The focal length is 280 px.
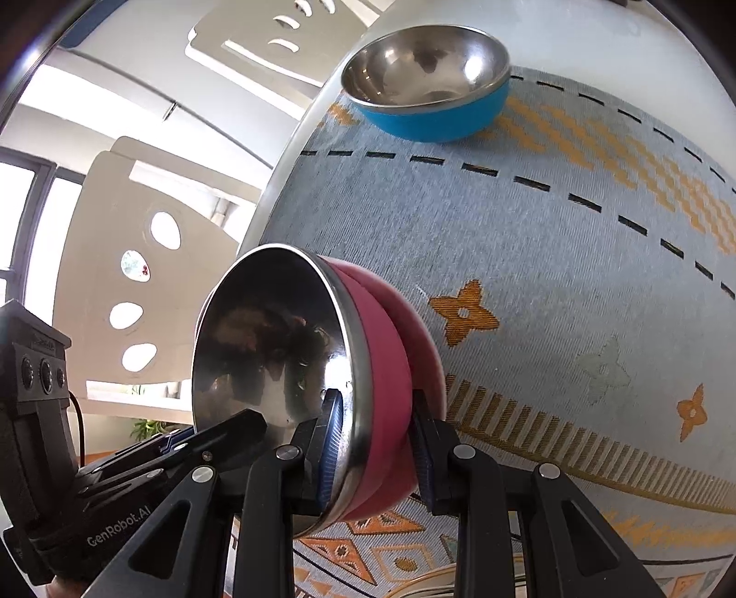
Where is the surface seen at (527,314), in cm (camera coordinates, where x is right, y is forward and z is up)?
(9.3, 15.0, 0.7)

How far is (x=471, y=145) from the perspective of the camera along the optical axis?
16.9 cm

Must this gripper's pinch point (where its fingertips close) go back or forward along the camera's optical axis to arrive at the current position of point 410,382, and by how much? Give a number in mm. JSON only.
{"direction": "back", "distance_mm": 30}

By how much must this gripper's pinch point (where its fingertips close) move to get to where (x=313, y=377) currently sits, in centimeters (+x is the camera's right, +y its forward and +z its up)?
(-3.3, 2.3, 0.8)

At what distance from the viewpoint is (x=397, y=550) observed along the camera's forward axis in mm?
164

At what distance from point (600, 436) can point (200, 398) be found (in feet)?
0.79

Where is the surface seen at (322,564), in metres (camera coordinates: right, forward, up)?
(-0.044, 0.187, -0.216)

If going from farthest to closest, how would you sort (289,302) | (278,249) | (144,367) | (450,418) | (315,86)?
(315,86) → (144,367) → (450,418) → (289,302) → (278,249)

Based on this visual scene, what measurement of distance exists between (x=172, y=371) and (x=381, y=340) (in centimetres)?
38.2

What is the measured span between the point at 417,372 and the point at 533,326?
0.286ft

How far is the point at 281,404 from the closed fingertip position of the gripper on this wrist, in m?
0.06

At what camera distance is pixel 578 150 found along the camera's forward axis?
0.14 meters

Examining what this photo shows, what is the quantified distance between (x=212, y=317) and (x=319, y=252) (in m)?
0.10

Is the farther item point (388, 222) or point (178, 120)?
point (178, 120)

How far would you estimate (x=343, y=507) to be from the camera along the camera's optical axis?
0.255 ft

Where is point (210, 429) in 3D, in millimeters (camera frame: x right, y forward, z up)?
(-78, 114, -50)

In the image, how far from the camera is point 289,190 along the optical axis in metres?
0.23

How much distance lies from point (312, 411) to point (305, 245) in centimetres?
13.0

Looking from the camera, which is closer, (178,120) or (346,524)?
(346,524)

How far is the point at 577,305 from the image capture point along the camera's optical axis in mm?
138

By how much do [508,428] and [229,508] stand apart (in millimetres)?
150

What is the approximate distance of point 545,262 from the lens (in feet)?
0.48

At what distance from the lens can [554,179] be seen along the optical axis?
145 millimetres

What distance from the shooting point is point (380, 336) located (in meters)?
0.09

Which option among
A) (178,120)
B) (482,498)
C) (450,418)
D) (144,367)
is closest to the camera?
(482,498)

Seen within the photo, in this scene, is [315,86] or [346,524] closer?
[346,524]

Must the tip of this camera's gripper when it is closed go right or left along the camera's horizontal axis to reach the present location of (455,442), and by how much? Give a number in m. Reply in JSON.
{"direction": "right", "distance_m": 0.026}
